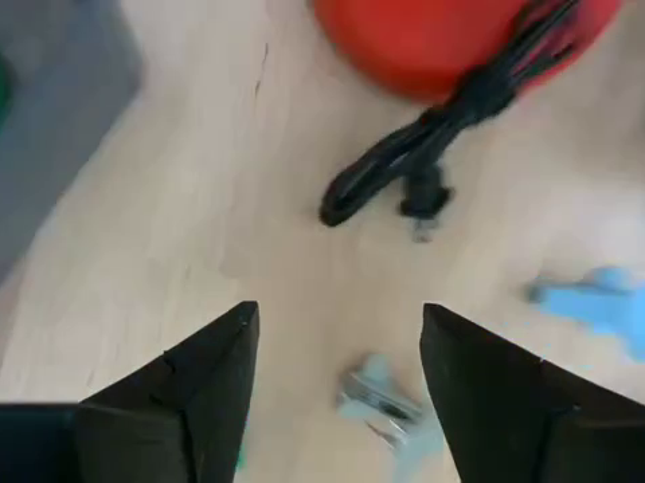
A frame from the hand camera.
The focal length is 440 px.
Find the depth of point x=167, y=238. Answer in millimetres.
Point x=167, y=238 sits about 190 mm away.
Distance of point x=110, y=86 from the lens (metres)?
Approximately 0.181 m.
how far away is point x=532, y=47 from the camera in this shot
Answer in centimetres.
Roughly 16.5 cm.
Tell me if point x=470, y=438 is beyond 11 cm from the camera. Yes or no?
no
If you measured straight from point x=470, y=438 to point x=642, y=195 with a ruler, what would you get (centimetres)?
I'd say 20.8 cm.
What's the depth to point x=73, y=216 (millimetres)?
Estimated at 183 mm.
